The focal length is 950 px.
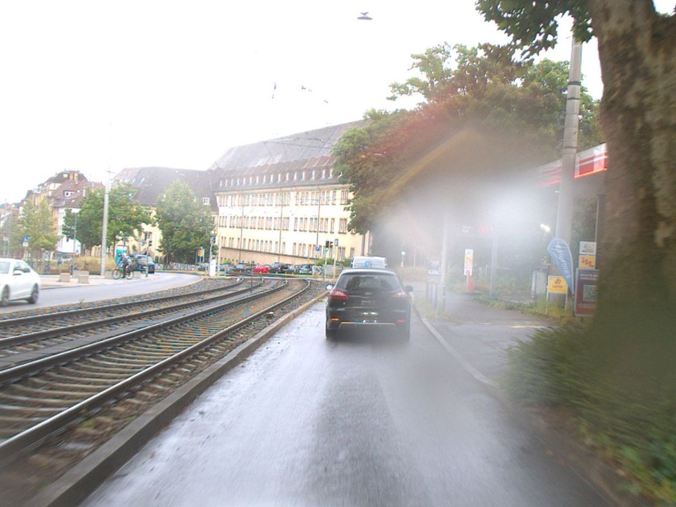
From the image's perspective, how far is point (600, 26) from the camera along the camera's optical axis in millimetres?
9243

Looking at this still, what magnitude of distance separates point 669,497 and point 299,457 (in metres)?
2.93

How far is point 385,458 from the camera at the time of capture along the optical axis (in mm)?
7436

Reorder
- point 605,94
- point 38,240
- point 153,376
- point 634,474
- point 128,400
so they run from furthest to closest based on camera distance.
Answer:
point 38,240 > point 153,376 > point 128,400 > point 605,94 > point 634,474

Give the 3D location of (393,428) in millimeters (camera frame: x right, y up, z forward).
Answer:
(520, -1556, 8870)

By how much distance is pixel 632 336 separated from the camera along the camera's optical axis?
8.22m

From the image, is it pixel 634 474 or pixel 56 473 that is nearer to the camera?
pixel 634 474

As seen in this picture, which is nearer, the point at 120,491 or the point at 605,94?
the point at 120,491

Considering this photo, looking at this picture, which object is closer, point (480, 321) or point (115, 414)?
point (115, 414)

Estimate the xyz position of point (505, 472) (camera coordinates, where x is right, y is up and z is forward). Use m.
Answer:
(1.25, -1.56, 7.06)

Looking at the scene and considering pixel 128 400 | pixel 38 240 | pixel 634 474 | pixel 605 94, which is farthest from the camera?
pixel 38 240

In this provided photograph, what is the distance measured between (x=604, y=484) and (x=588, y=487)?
0.12 meters

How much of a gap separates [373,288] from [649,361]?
463 inches

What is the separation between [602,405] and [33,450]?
4.48m

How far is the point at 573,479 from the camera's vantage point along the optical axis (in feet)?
22.5

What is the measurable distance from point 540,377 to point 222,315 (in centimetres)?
1858

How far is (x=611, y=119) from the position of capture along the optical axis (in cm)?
908

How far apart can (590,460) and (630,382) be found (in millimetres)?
659

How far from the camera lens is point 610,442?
7.20m

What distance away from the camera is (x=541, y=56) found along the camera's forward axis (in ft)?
54.2

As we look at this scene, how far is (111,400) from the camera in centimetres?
1032

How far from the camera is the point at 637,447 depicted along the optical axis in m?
6.02

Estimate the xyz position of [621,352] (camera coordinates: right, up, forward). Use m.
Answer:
(2.32, -0.77, 7.70)
